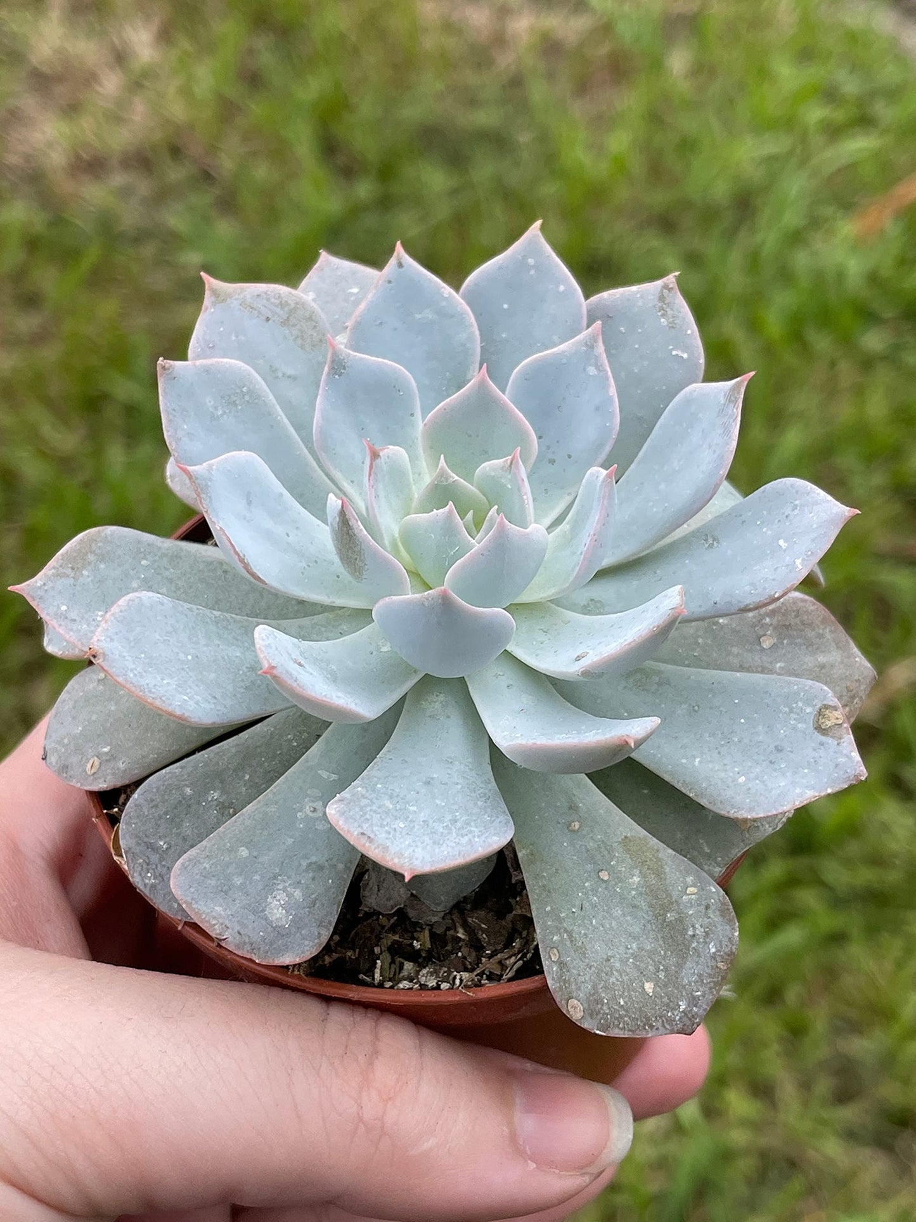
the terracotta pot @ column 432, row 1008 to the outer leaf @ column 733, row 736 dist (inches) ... 2.0
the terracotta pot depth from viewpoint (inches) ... 8.2
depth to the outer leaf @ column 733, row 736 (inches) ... 8.2
